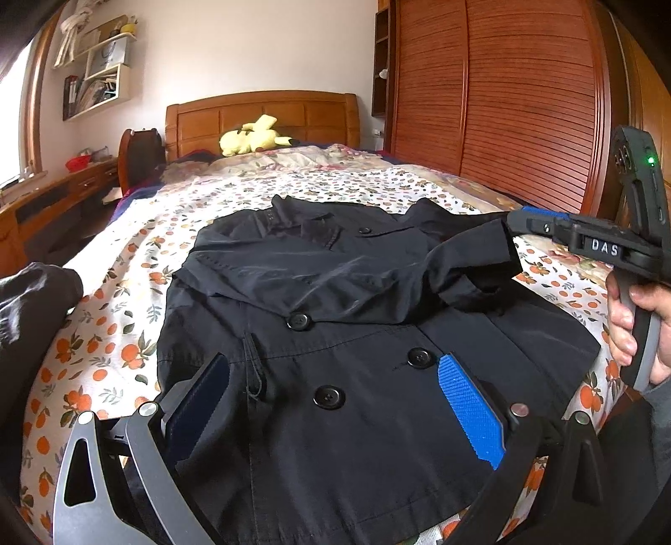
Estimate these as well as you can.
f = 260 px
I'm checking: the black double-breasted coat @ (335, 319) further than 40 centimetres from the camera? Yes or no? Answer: no
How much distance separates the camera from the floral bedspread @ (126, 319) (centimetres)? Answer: 26.8 centimetres
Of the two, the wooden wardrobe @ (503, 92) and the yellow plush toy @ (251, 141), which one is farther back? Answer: the yellow plush toy
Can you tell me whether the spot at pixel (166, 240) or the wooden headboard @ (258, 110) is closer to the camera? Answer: the spot at pixel (166, 240)
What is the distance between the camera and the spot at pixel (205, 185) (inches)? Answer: 38.4 inches
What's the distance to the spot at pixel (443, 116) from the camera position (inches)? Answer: 42.4 inches
